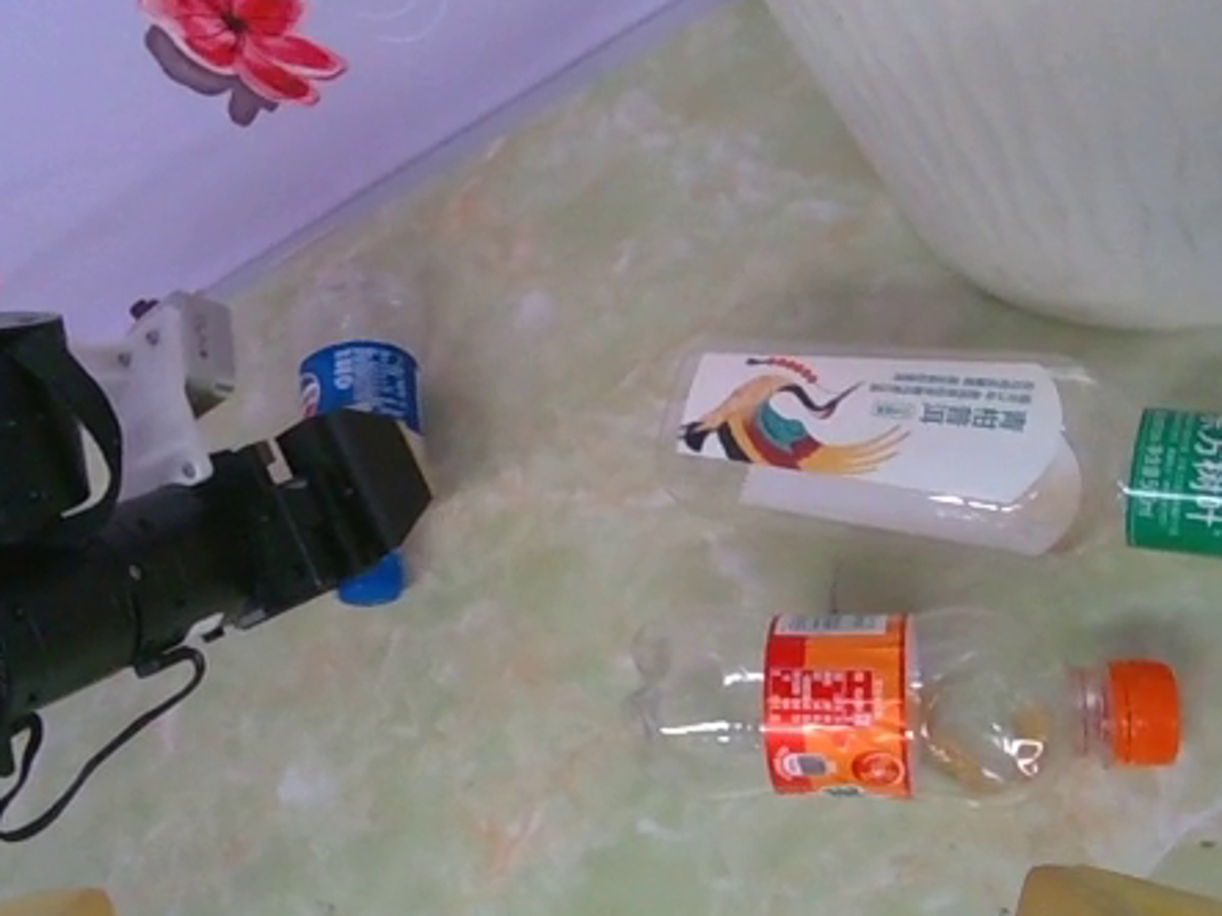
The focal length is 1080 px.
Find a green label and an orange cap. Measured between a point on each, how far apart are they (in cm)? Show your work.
Green label: pixel (1190, 456), depth ≈ 29.3 cm
Orange cap: pixel (1140, 688), depth ≈ 30.0 cm
Difference in the image plane ≈ 6.6 cm
Depth difference = 30.0 - 29.3 = 0.7 cm
Total distance = sqrt(difference in the image plane^2 + depth difference^2) = sqrt(6.6^2 + 0.7^2) = 6.6 cm
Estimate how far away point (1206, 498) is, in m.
0.289
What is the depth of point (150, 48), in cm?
53.8
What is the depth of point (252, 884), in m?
0.487
